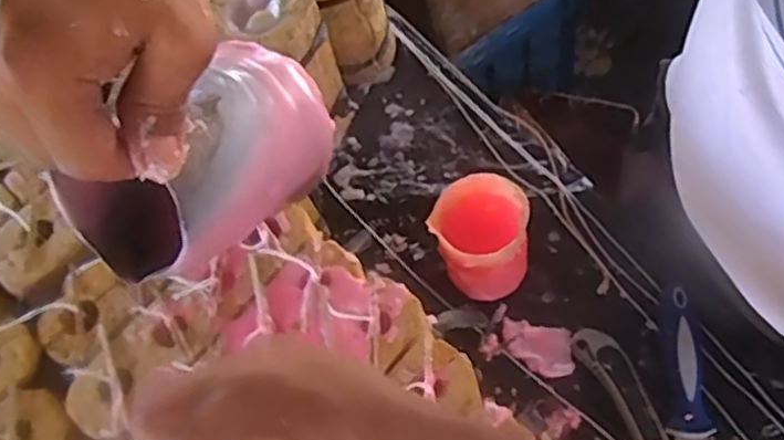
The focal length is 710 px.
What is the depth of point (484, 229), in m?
0.549
